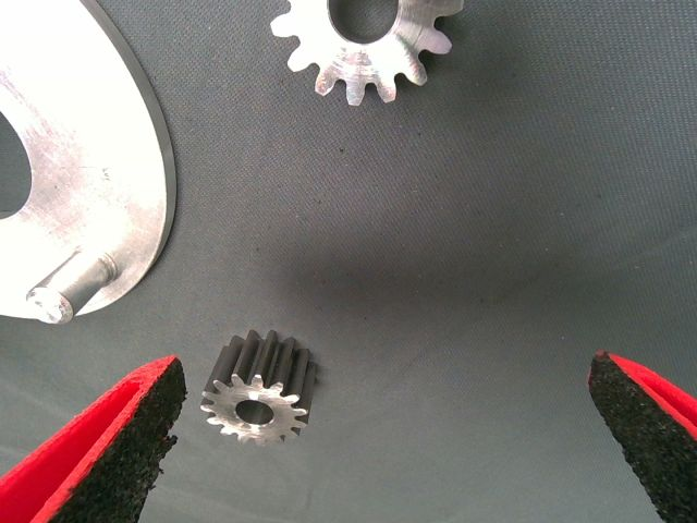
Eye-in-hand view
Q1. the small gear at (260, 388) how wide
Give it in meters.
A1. Maybe 0.041 m.

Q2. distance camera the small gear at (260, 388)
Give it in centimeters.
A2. The camera is 15.4 cm from the small gear at (260, 388).

